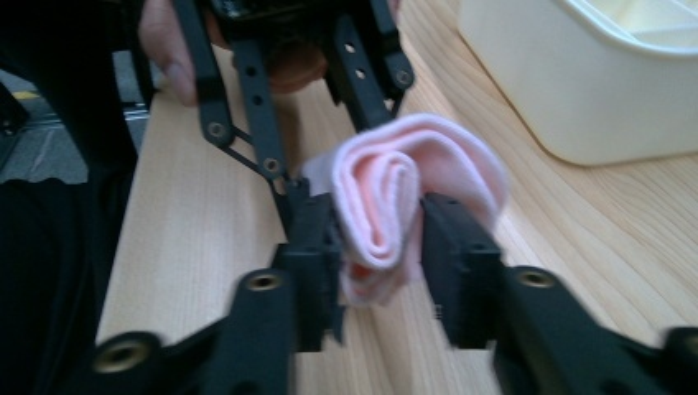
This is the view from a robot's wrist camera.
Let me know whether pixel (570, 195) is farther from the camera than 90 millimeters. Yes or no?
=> yes
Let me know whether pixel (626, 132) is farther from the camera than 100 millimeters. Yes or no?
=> yes
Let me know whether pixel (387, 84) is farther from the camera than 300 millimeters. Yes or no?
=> no
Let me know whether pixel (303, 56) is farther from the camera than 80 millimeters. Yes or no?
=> yes
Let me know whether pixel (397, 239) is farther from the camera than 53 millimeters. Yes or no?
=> yes
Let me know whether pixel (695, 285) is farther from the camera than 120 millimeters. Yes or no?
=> yes
